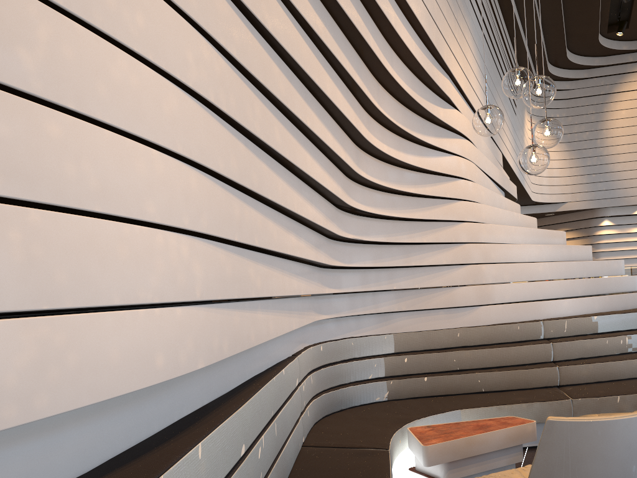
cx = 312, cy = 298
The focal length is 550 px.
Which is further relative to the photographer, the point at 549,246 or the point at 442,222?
the point at 549,246

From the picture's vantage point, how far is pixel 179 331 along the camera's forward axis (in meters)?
1.33

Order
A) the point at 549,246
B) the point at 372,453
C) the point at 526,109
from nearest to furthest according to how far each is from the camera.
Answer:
the point at 372,453
the point at 549,246
the point at 526,109

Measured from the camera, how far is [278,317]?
2.47m

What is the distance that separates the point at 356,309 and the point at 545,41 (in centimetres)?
839

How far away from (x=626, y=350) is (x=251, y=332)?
425cm

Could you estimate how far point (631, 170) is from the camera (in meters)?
11.4

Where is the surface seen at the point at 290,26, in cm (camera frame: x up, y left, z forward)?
(102, 8, 207)

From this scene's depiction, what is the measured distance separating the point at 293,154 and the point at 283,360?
1.23 meters

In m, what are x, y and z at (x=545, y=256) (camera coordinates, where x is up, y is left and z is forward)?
(0.41, -2.31, 5.42)

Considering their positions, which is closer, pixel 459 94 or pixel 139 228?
pixel 139 228

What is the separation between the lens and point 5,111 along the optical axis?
867 millimetres

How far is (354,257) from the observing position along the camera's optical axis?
3938 millimetres

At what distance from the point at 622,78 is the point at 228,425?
41.6 ft

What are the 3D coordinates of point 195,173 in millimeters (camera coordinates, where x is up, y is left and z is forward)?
(327, 306, 1434)

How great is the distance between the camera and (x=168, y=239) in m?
1.29

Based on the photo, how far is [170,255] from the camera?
4.26ft

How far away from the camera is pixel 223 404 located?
6.07 ft

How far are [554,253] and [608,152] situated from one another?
742 cm

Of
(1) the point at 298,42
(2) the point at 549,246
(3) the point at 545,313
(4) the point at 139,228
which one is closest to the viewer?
(4) the point at 139,228

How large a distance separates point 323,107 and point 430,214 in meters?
1.94

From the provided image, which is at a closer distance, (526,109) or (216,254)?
(216,254)

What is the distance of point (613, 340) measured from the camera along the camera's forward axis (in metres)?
4.87
